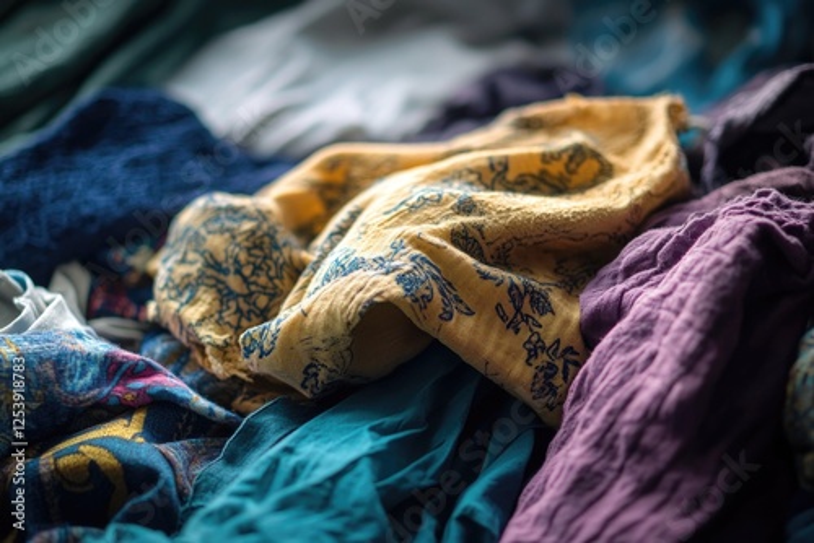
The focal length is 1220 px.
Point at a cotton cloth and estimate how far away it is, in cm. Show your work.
Pixel: (422, 252)
Edge pixels: (158, 321), (686, 179)
Span in the image = √((686 − 158)² + (321 − 179)²) = 547 px
Physical span ≈ 35.0 cm
Depth = focal length × physical span ÷ span in the image = 1220 × 35.0 ÷ 547 = 78.1 cm
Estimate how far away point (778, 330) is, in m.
0.680
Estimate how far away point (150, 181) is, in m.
0.950
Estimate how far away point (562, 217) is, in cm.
77.1
